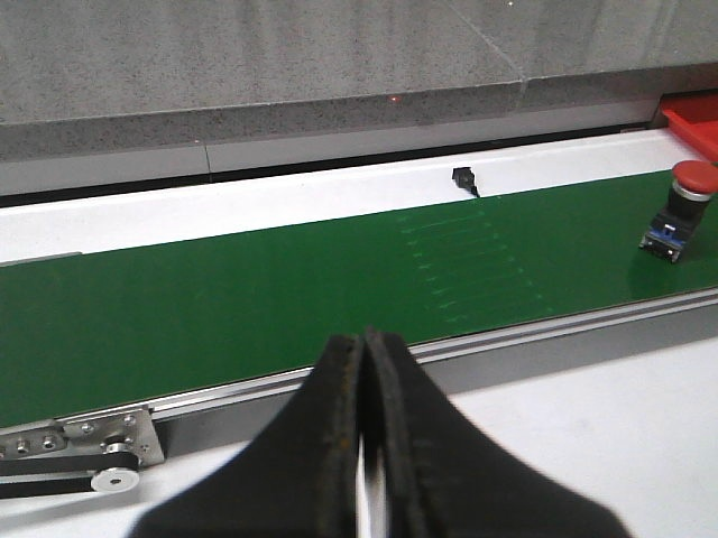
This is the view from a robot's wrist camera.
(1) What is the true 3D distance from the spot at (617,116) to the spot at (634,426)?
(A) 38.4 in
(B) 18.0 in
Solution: B
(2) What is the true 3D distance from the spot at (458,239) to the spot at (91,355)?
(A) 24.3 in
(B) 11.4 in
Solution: B
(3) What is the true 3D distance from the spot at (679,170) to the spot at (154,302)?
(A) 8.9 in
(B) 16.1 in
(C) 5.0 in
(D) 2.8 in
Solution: B
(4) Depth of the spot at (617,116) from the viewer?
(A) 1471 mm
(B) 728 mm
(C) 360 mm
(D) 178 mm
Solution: B
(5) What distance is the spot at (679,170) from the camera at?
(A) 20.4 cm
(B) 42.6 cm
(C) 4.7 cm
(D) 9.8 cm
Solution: B
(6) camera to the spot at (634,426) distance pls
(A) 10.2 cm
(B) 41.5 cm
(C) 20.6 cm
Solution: B
